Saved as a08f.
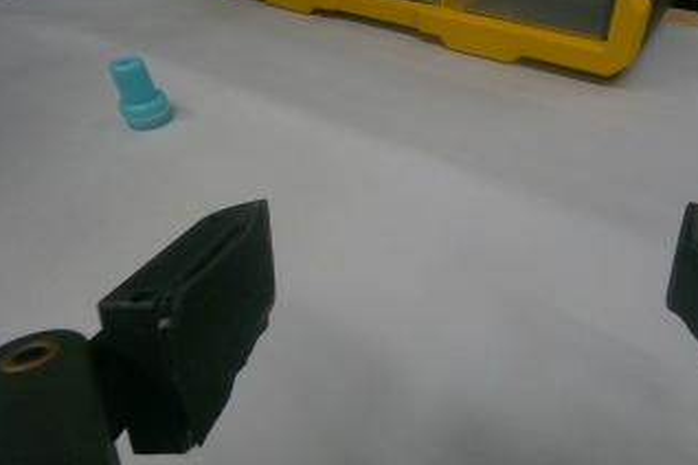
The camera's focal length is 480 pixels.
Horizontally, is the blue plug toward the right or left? left
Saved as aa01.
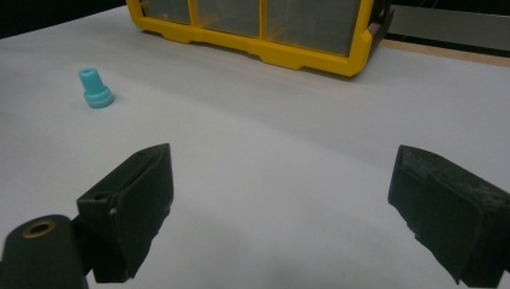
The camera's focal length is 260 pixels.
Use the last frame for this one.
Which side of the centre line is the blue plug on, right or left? left
